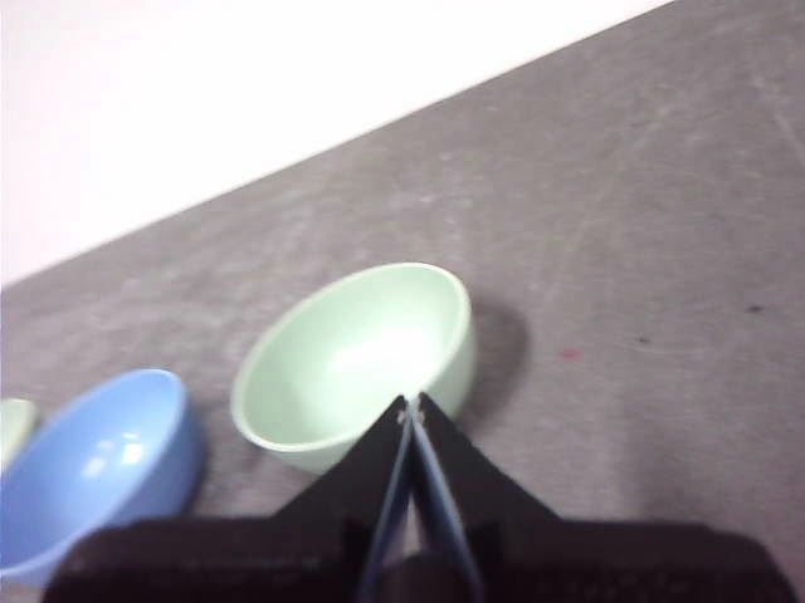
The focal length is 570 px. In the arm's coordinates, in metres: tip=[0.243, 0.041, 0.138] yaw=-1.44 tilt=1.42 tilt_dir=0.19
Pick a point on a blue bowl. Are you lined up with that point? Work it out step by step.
Blue bowl: at (94, 466)
Spot straight below the gripper: below the picture
Gap right in the picture: about -0.273 m
Gap up in the picture: about 0.171 m
Picture right, in the arm's axes = (cos(yaw), sin(yaw)) = (cos(-1.44), sin(-1.44)) = (0.130, -0.991)
Picture up, in the arm's axes = (-sin(yaw), cos(yaw)) = (0.991, 0.130)
Move = gap right * picture right + gap up * picture up = -0.273 * (0.130, -0.991) + 0.171 * (0.991, 0.130) = (0.134, 0.293) m
Goal = tip + move = (0.243, 0.041) + (0.134, 0.293) = (0.377, 0.334) m
Length of the move = sqrt(0.134^2 + 0.293^2) = 0.322 m
Lined up (within 0.02 m)? 0.322 >= 0.02, so no
